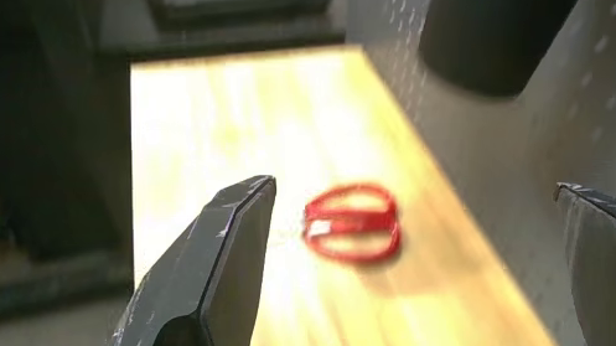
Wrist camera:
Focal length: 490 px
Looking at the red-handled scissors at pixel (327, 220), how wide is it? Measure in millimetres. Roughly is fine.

83 mm

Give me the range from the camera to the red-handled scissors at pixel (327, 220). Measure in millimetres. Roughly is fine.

439 mm

